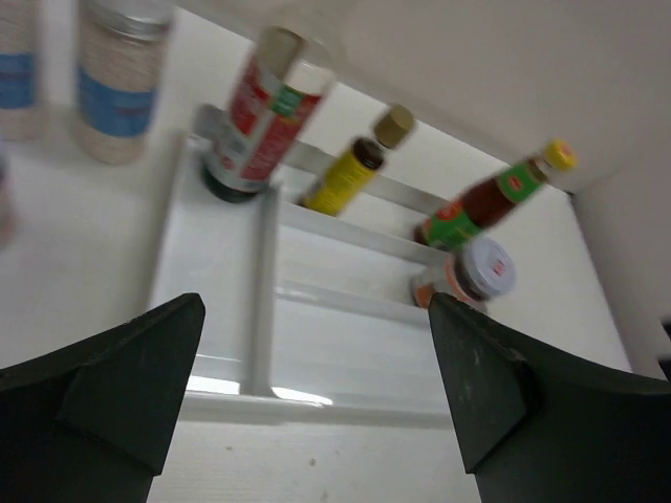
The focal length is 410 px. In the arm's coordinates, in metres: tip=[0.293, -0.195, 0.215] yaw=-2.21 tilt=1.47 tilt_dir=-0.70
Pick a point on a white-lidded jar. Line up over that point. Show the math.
White-lidded jar: pixel (124, 34)
Going straight down, the gripper lands at: (176, 409)
Error right in the image ≈ -0.103 m
Error up in the image ≈ 0.186 m
Image right, in the arm's axes = (cos(yaw), sin(yaw)) = (cos(-2.21), sin(-2.21)) = (-0.597, -0.803)
Image up, in the arm's axes = (-sin(yaw), cos(yaw)) = (0.803, -0.597)
Move = error right * image right + error up * image up = -0.103 * (-0.597, -0.803) + 0.186 * (0.803, -0.597) = (0.211, -0.028) m
Target = tip + move = (0.293, -0.195) + (0.211, -0.028) = (0.504, -0.223) m
Distance to move = sqrt(0.211^2 + (-0.028)^2) = 0.213 m
Already lined up (within 0.02 m)? 0.213 >= 0.02, so no
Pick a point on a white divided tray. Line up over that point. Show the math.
White divided tray: pixel (318, 335)
Going straight down, the gripper lands at: (176, 409)
Error right in the image ≈ 0.113 m
Error up in the image ≈ 0.078 m
Image right, in the arm's axes = (cos(yaw), sin(yaw)) = (cos(-2.21), sin(-2.21)) = (-0.597, -0.803)
Image up, in the arm's axes = (-sin(yaw), cos(yaw)) = (0.803, -0.597)
Move = error right * image right + error up * image up = 0.113 * (-0.597, -0.803) + 0.078 * (0.803, -0.597) = (-0.005, -0.137) m
Target = tip + move = (0.293, -0.195) + (-0.005, -0.137) = (0.288, -0.332) m
Distance to move = sqrt((-0.005)^2 + (-0.137)^2) = 0.137 m
Already lined up (within 0.02 m)? 0.137 >= 0.02, so no
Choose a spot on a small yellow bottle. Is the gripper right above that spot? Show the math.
Small yellow bottle: pixel (358, 167)
Going straight down, the gripper lands at: (176, 409)
Error right in the image ≈ 0.092 m
Error up in the image ≈ 0.195 m
Image right, in the arm's axes = (cos(yaw), sin(yaw)) = (cos(-2.21), sin(-2.21)) = (-0.597, -0.803)
Image up, in the arm's axes = (-sin(yaw), cos(yaw)) = (0.803, -0.597)
Move = error right * image right + error up * image up = 0.092 * (-0.597, -0.803) + 0.195 * (0.803, -0.597) = (0.102, -0.190) m
Target = tip + move = (0.293, -0.195) + (0.102, -0.190) = (0.395, -0.385) m
Distance to move = sqrt(0.102^2 + (-0.190)^2) = 0.216 m
Lined up (within 0.02 m)? 0.216 >= 0.02, so no
